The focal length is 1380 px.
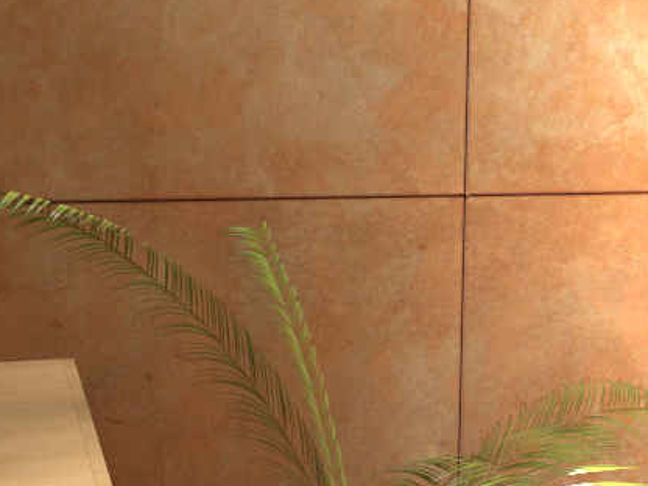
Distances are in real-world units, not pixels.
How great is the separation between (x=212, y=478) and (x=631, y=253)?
3.12 ft

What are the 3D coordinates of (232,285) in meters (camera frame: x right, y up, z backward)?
(-0.17, -0.08, -2.65)

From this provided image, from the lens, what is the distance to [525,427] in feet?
9.29

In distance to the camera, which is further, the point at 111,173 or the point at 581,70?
the point at 581,70

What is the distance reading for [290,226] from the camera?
2655 millimetres

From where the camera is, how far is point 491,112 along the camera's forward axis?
2718 mm

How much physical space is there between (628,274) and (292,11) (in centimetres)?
89

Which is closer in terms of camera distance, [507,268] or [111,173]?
[111,173]

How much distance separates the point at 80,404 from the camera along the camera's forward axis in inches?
89.5

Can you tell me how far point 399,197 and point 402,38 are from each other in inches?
12.2

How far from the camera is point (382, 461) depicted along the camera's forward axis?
9.08 ft

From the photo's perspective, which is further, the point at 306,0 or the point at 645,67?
the point at 645,67

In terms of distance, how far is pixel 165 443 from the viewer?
105 inches

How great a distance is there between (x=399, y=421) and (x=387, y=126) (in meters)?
0.58

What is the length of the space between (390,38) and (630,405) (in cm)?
93

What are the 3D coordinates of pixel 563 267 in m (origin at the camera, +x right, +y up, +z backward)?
(0.49, -0.05, -2.80)

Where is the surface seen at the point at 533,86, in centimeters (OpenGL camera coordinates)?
(42, 31, -273)

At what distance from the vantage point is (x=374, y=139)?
267 cm

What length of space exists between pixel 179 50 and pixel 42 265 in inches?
18.0

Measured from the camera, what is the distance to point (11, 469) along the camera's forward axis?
6.36 feet

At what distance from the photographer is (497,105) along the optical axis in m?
2.72
